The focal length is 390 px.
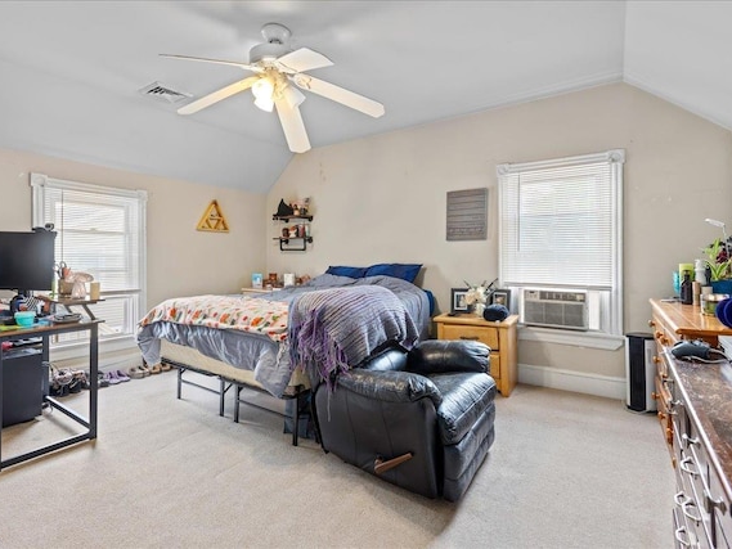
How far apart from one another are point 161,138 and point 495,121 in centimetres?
356

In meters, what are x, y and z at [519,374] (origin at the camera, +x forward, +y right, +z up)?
(3.98, 1.52, -1.00)

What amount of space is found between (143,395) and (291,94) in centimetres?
297

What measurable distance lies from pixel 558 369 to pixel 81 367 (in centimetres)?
474

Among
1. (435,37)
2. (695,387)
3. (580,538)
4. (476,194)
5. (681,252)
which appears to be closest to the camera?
(695,387)

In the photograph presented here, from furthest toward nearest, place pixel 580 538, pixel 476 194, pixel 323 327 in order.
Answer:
pixel 476 194 > pixel 323 327 > pixel 580 538

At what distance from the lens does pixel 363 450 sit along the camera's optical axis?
2190 mm

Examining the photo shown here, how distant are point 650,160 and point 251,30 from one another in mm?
3330

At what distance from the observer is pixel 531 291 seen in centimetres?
385

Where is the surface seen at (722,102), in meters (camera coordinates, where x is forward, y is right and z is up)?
(2.80, 2.44, 1.19)

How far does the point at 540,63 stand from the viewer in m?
3.21

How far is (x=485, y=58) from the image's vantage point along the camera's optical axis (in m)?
3.09

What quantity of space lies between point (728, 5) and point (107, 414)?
465 centimetres

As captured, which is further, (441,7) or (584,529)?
(441,7)

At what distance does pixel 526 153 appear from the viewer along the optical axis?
3.93 metres

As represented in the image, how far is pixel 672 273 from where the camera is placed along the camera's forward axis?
11.0 ft

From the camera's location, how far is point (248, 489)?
215 centimetres

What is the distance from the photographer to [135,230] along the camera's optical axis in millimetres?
4421

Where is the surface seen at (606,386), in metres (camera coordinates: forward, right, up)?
(3.61, 2.15, -1.00)

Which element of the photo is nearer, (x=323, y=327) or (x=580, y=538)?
(x=580, y=538)

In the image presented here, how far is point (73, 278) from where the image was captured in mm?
3389

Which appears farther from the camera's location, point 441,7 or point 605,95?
point 605,95

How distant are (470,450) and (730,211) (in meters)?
2.87
